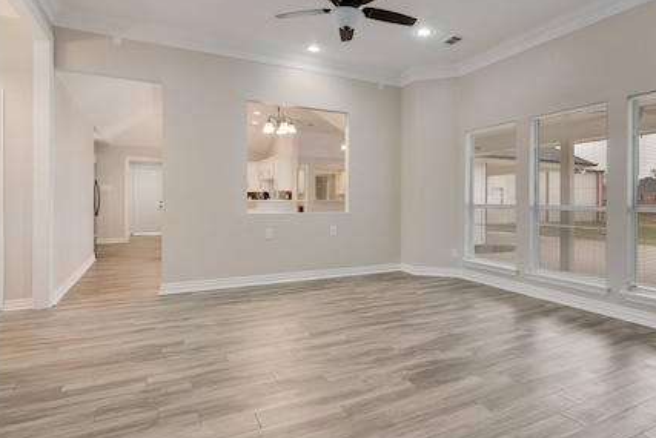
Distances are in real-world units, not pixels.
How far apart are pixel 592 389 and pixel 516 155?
315cm

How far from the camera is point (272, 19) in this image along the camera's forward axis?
434cm

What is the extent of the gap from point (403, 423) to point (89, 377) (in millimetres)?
2081

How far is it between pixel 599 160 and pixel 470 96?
2.12 metres

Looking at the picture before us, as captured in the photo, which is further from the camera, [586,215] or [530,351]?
[586,215]

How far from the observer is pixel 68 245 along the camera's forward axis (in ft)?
18.5

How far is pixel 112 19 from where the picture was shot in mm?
4644

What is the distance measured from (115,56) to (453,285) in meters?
5.03

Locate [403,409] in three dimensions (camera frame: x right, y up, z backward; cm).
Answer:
(44, -105, -221)

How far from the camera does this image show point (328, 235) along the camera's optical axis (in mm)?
5874

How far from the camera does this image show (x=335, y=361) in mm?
2893

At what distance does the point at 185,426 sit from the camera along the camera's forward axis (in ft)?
7.17

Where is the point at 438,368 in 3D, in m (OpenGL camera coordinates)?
(0.78, -1.03, -2.70)

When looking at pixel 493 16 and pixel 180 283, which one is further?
pixel 180 283

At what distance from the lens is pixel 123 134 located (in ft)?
33.5

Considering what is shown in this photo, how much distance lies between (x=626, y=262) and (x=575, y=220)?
0.75 metres

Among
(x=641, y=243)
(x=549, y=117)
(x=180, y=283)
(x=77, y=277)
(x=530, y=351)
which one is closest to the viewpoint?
(x=530, y=351)

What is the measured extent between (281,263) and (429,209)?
7.61 feet

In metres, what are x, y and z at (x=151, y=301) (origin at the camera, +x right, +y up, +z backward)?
(-1.93, -0.91, -4.75)

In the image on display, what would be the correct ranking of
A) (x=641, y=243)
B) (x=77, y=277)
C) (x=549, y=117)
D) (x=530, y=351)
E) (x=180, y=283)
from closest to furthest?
(x=530, y=351)
(x=641, y=243)
(x=549, y=117)
(x=180, y=283)
(x=77, y=277)

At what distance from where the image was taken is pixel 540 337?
3.19 metres

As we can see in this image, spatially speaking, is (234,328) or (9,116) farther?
(9,116)

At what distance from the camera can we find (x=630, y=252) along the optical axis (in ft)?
11.5
